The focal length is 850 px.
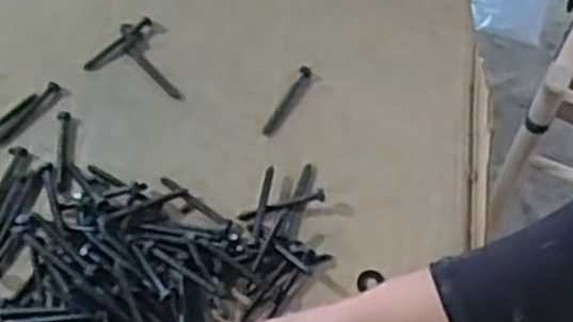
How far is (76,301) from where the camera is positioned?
56.6cm

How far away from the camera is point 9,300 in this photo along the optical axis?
582 mm

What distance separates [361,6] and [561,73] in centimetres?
49.3

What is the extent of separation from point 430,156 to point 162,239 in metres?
0.199

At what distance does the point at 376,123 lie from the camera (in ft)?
2.059

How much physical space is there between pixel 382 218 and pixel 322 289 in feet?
0.220

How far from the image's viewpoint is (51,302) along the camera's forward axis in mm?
570

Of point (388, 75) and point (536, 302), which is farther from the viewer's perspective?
point (388, 75)

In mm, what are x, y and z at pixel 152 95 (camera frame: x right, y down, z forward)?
(-101, -49, 652)

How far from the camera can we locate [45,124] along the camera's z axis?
64.3cm

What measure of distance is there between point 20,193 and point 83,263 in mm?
84

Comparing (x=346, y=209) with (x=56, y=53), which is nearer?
(x=346, y=209)

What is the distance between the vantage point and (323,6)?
2.227 feet

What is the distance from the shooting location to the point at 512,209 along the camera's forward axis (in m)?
1.473

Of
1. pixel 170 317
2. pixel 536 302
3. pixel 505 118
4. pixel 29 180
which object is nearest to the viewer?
pixel 536 302

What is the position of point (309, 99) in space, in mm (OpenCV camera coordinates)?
(18, -46, 640)

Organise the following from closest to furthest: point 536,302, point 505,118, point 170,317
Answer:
point 536,302
point 170,317
point 505,118

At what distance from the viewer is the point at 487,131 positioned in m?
0.615

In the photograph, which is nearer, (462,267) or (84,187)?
(462,267)

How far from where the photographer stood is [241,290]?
57.3 cm

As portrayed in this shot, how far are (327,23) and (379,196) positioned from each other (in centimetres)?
15.3

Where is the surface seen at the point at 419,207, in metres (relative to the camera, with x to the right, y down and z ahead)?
(0.094, 0.033, 0.598)

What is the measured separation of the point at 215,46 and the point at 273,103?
0.070 metres
